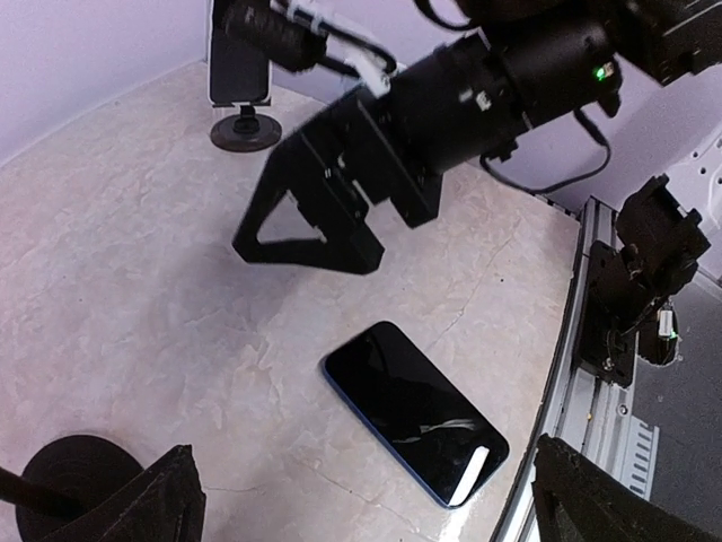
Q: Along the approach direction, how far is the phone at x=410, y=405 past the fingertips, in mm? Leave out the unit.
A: 143
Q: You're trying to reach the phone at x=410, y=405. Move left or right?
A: right
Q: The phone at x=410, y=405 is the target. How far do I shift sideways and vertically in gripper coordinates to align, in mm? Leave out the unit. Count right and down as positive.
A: (34, 122)
